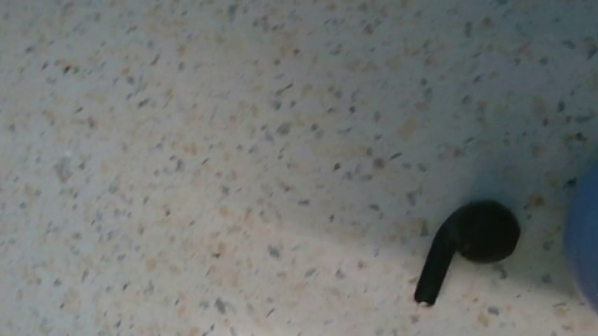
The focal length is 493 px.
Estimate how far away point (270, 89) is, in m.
0.14
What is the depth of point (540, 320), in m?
0.12
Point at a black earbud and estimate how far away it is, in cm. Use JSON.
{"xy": [471, 245], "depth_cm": 11.7}
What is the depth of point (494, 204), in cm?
11.8
